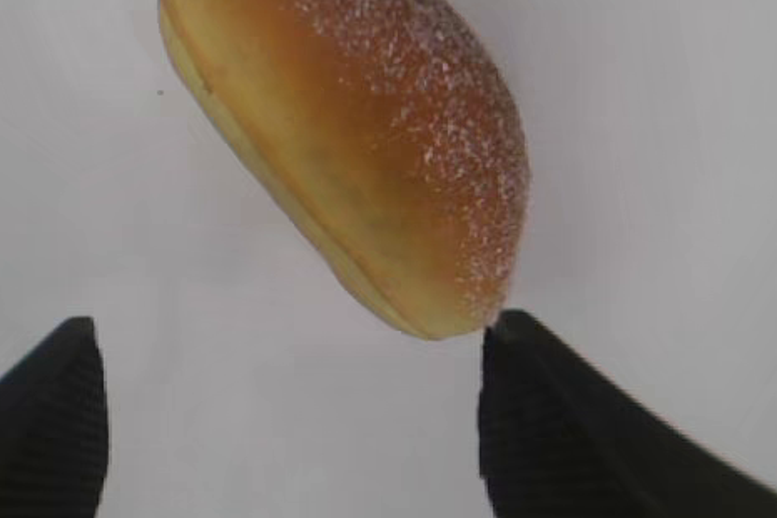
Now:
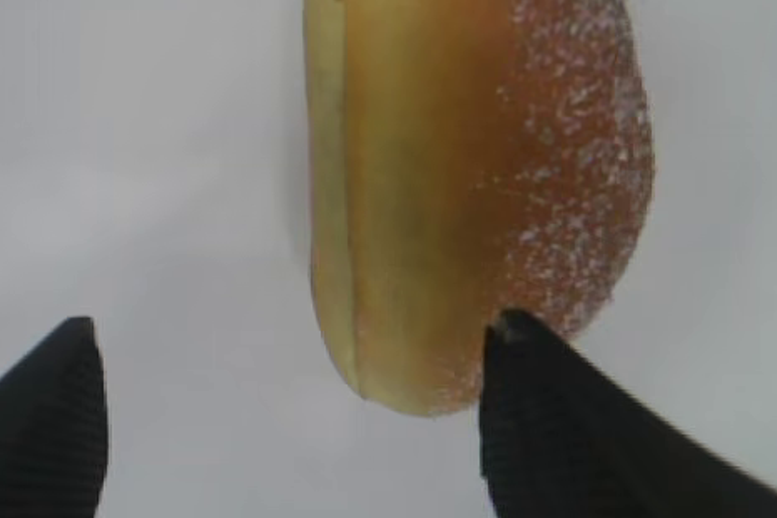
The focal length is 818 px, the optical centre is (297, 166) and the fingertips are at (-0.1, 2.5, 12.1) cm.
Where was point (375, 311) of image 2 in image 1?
[383, 273]
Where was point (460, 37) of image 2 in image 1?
[293, 66]
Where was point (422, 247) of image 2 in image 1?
[373, 209]
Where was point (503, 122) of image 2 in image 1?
[359, 98]
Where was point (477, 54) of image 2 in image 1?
[313, 68]
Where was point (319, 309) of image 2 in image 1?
[360, 294]
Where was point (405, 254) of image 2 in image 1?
[368, 221]
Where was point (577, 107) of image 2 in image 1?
[393, 57]
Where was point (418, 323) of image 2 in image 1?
[412, 264]
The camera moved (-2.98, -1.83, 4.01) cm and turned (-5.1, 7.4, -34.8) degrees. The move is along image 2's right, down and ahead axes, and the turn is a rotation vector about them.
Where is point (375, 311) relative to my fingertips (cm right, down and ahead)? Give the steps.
Same point in image 1: (383, 273)
Lens distortion: small
Without the rotation = (383, 273) rotated by (5.1, -7.4, 34.8) degrees = (229, 202)
Shift in x = 229 - 375 = -146 px
Pixels from centre = 229 - 297 = -68 px
Depth = (focal length × move right - pixels from centre × move ahead) / shift = (818 × (-2.98) - (-68) × 4.01) / (-146) = (-2437.64 - (-272.68)) / (-146) = -2164.96 / (-146) = 14.8 cm
Right of the camera = (x - centre x) × depth / focal length = (375 - 297) × 14.8 / 818 = 1.4 cm
Down from the camera = (y - centre y) × depth / focal length = (311 - 166) × 14.8 / 818 = 2.6 cm
Offset = (right, down, depth) - fingertips = (1.4, 2.6, 14.8) - (-0.1, 2.5, 12.1) = (1.5, 0.1, 2.7) cm
Would the fingertips close on that exact spot? no
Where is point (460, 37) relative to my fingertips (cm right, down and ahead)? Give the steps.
Same point in image 1: (293, 66)
Lens distortion: small
Without the rotation = (293, 66) rotated by (5.1, -7.4, 34.8) degrees = (273, -21)
Shift in x = 273 - 460 = -187 px
Pixels from centre = 273 - 297 = -24 px
Depth = (focal length × move right - pixels from centre × move ahead) / shift = (818 × (-2.98) - (-24) × 4.01) / (-187) = (-2437.64 - (-96.24)) / (-187) = -2341.4 / (-187) = 12.5 cm
Right of the camera = (x - centre x) × depth / focal length = (460 - 297) × 12.5 / 818 = 2.5 cm
Down from the camera = (y - centre y) × depth / focal length = (37 - 166) × 12.5 / 818 = -2.0 cm
Offset = (right, down, depth) - fingertips = (2.5, -2.0, 12.5) - (-0.1, 2.5, 12.1) = (2.6, -4.5, 0.4) cm
Would the fingertips close on that exact spot? no
